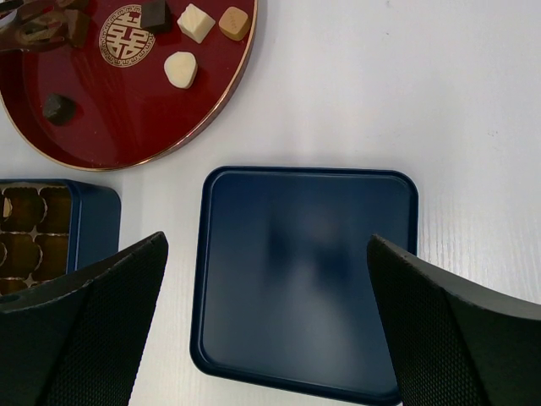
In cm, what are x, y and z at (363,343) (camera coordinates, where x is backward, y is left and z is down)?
(-26.9, -7.5, 11.5)

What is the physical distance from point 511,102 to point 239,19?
24.4 centimetres

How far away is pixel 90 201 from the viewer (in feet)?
0.965

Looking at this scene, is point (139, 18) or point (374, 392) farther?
point (139, 18)

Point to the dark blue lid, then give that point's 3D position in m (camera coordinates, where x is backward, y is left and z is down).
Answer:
(304, 279), at (-0.285, -0.028, 0.066)

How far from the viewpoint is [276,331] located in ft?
0.938

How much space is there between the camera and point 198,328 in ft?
0.991

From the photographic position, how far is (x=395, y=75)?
284 millimetres

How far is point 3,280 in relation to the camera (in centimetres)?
30.1

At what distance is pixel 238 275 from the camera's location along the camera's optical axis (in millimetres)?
299

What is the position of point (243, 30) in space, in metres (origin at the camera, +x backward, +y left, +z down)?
(-0.308, 0.027, -0.161)

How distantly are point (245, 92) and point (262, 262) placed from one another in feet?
0.525

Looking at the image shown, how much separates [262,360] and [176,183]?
0.594 ft

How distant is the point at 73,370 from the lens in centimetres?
8.0

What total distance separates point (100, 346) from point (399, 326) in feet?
0.311

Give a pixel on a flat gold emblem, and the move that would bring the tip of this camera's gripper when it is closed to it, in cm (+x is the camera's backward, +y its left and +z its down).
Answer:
(127,35), offset (-19.9, 15.1, -19.5)

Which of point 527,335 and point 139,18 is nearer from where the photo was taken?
point 527,335

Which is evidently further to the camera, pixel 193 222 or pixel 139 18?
pixel 139 18

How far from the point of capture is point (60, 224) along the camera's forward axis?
0.991ft
